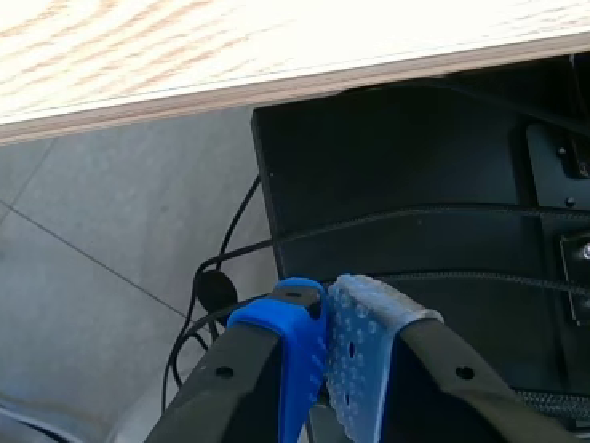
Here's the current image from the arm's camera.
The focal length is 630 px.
Q1. farther from camera: the surface at 107,123 or the surface at 518,375?
Options: the surface at 107,123 | the surface at 518,375
A1. the surface at 518,375

Q2. Estimate the camera's range to the surface at 163,371.
Options: 84.6 cm | 378.0 cm | 178.8 cm | 799.4 cm
A2. 84.6 cm

Q3. Which has the larger distance to the camera, the surface at 515,11 or the surface at 437,261?
Options: the surface at 437,261 | the surface at 515,11
A3. the surface at 437,261

